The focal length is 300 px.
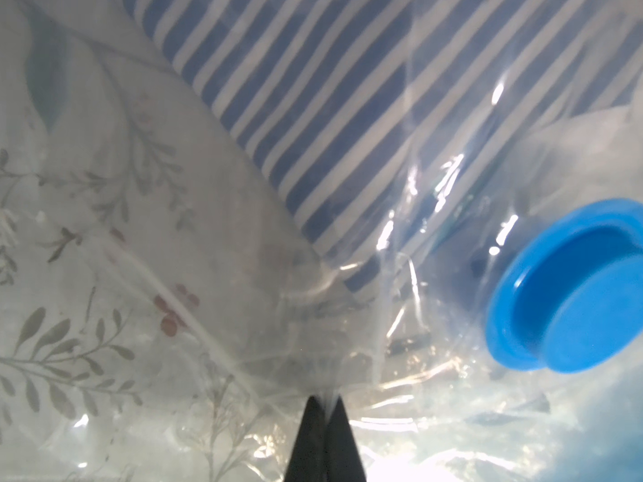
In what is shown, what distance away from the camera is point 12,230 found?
10.7 centimetres

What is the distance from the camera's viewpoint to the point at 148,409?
11.2 cm

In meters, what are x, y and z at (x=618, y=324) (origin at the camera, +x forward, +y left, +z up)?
(0.082, -0.081, -0.021)

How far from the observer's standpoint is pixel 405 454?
0.117 meters

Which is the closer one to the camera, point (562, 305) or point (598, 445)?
point (562, 305)

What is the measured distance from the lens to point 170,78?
0.355 ft

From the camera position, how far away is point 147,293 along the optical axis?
0.110m

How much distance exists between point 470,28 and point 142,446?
172 mm

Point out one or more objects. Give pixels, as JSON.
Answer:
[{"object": "navy-striped garment", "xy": [312, 88]}]

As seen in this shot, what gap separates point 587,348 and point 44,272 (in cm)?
17.5

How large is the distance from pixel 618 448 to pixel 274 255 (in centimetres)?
14.5

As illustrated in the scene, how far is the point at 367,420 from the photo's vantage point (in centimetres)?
11.5

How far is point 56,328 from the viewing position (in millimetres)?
109

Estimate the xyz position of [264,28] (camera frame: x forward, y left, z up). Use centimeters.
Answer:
(10.4, 2.0, 6.9)

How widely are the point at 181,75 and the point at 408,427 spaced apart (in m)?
0.149

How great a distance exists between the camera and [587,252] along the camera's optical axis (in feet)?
0.245

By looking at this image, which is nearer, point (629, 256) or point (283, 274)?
point (629, 256)

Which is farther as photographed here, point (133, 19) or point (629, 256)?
point (133, 19)
